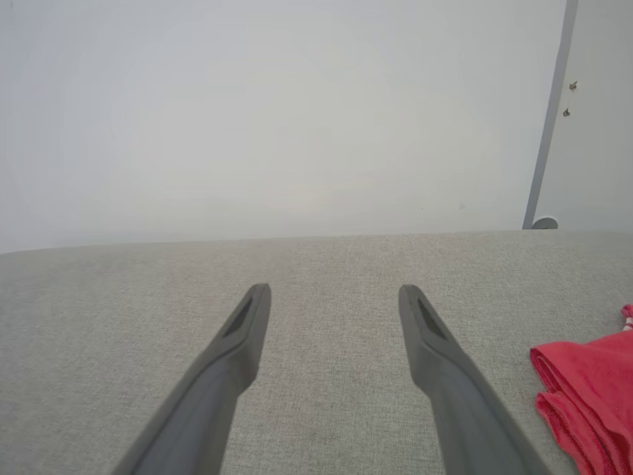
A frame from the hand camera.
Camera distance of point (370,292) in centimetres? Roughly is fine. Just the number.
30
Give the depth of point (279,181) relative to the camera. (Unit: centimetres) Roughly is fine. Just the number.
57
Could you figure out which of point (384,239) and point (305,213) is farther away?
point (305,213)
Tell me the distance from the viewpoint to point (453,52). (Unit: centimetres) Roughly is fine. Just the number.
42
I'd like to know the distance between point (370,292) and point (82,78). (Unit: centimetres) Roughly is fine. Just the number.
59
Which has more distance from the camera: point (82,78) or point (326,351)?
point (82,78)
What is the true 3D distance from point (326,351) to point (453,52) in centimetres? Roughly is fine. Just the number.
41
